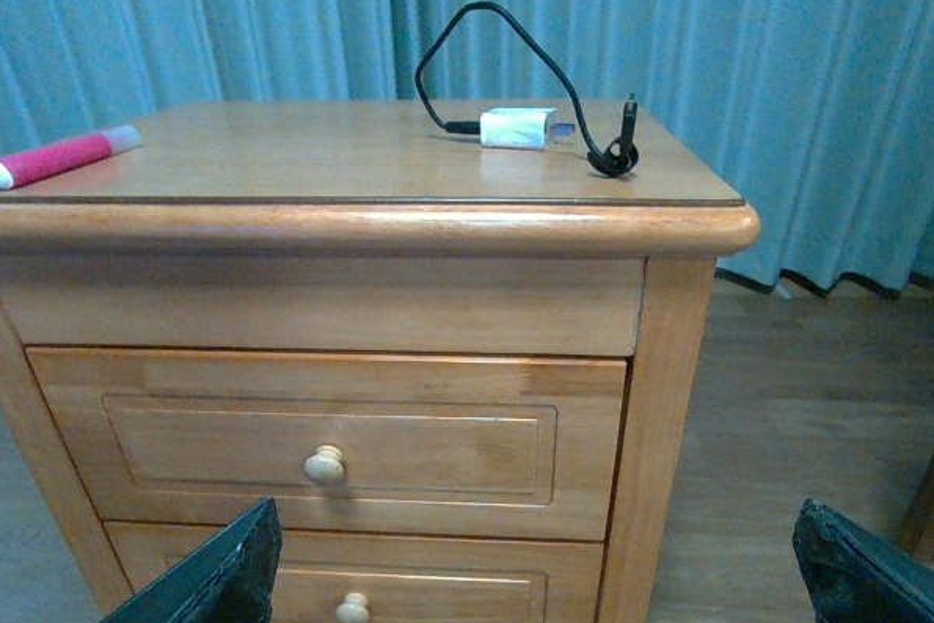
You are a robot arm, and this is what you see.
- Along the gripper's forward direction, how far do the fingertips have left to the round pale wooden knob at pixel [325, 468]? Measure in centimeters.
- 24.0 cm forward.
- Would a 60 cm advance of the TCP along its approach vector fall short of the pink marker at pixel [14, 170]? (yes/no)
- no
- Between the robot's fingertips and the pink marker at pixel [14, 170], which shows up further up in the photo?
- In the photo, the pink marker at pixel [14, 170] appears further up.
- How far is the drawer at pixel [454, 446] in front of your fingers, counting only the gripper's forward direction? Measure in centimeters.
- 24.7 cm forward.
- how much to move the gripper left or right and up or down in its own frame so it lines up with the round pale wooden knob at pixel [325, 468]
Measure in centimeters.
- Shift 10.4 cm to the left and 18.2 cm down.
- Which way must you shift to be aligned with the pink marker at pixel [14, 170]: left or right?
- Going by the photo, left.
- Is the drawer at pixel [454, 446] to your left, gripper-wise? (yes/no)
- yes
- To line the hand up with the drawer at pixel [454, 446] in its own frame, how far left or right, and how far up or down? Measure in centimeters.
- In the gripper's frame, pointing the fingers straight at the drawer at pixel [454, 446] calls for a shift of 2.2 cm to the left and 17.0 cm down.
